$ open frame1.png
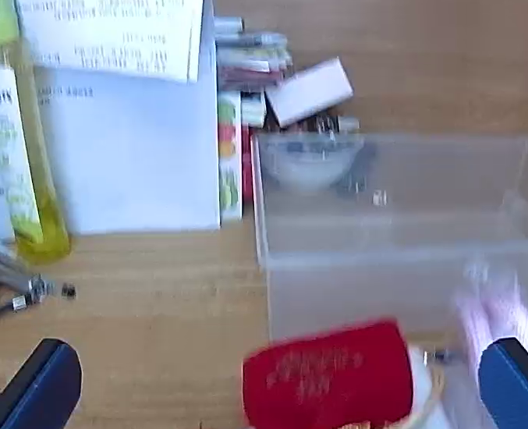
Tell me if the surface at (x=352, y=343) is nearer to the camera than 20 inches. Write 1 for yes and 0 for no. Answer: 1
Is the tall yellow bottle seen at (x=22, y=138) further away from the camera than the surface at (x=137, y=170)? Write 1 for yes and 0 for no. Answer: 0
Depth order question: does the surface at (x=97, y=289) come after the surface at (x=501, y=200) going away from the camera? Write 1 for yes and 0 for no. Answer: 0
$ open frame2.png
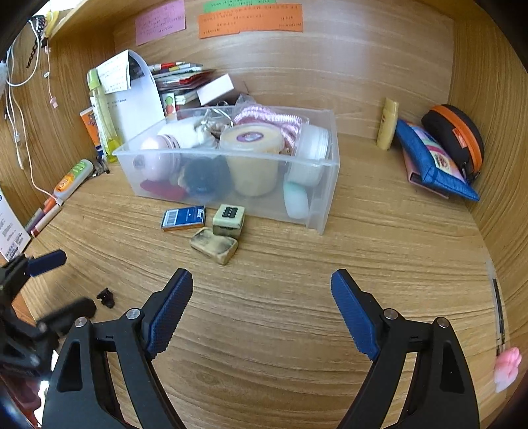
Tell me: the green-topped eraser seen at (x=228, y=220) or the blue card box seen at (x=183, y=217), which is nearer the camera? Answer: The green-topped eraser
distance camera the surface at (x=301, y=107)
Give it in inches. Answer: 14.2 inches
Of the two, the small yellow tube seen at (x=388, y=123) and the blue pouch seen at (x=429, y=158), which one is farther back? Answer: The small yellow tube
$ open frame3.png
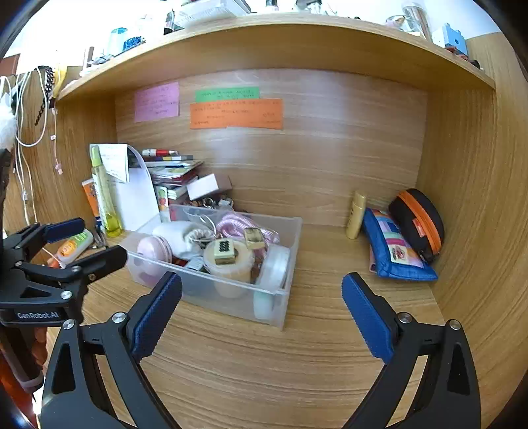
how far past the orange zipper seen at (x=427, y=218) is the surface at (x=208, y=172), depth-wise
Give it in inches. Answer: 8.3 inches
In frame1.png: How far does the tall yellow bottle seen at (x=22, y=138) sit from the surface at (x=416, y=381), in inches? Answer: 11.4 inches
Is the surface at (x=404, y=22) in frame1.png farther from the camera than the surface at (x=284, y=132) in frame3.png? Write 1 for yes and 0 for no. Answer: 1
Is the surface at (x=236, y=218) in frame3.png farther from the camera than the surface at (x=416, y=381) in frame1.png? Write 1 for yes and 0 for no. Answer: 1
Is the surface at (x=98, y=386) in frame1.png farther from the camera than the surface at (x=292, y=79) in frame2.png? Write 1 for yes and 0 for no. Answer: 0
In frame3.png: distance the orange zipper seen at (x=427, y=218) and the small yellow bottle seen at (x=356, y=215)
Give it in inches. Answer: 6.1 inches
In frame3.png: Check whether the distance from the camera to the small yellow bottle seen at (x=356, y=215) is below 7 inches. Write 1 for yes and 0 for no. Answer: 0
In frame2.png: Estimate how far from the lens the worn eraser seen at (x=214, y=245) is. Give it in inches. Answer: 6.9 inches
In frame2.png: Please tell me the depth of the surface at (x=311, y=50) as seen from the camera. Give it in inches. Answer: 10.7 inches
